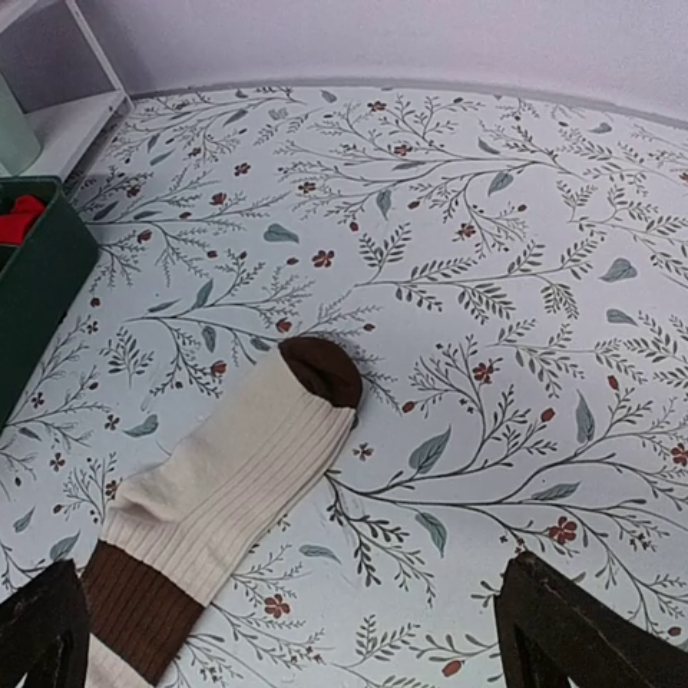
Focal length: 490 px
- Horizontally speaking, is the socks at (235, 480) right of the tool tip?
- no
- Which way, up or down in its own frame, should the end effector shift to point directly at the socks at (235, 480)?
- down
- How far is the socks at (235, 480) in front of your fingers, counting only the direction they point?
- 15.6 cm
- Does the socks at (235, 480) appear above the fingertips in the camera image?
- yes
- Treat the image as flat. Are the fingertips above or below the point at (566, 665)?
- above
